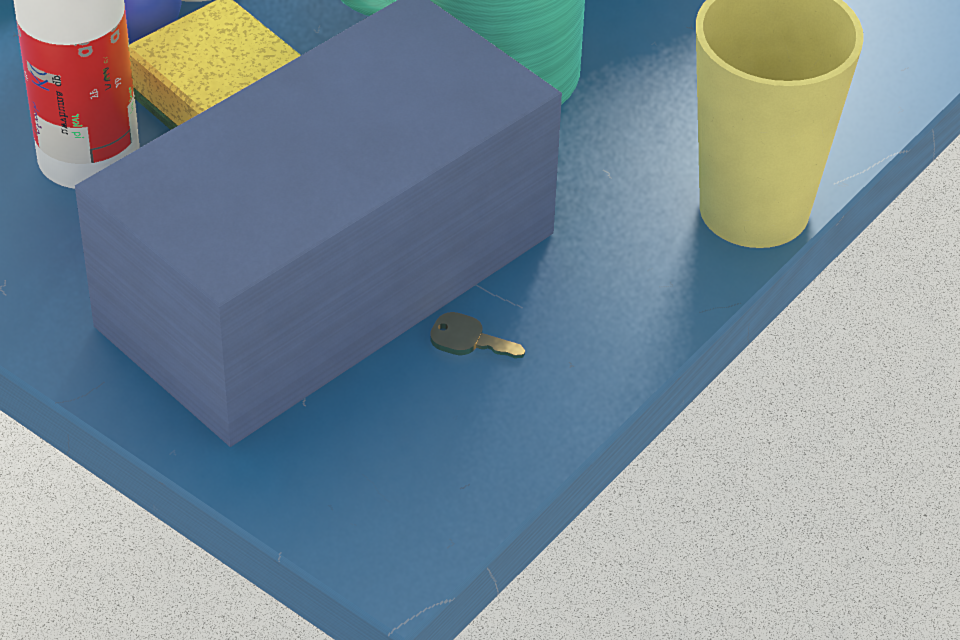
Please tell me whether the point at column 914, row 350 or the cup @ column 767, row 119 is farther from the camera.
Measured from the camera, the farther of the point at column 914, row 350 and the cup @ column 767, row 119 is the point at column 914, row 350.
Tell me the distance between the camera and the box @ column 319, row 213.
The distance between the lens and the box @ column 319, row 213 is 95 cm.
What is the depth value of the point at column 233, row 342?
From the lens, the point at column 233, row 342 is about 93 cm away.
